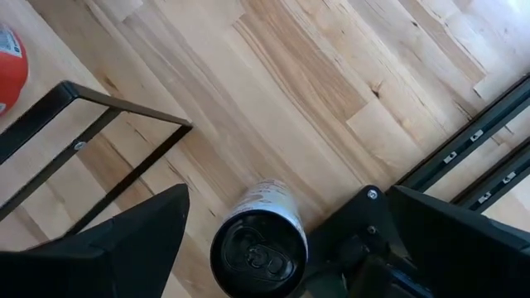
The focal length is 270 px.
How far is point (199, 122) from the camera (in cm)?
31.0
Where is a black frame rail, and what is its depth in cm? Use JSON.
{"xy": [67, 92], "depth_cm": 12.6}
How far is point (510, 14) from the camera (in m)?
0.298
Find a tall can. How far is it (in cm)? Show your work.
Pixel: (258, 252)
Opposite edges: (214, 238), (305, 238)
Apparent size = 305 - 214 = 91 px
Physical size ~ 5.1 cm
Depth = focal length * physical size / apparent size = 270 * 5.1 / 91 = 15.1 cm
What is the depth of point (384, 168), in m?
0.303
